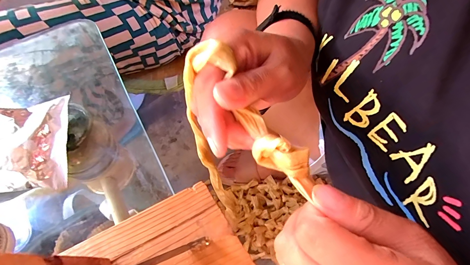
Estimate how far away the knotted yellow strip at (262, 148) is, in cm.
24.7
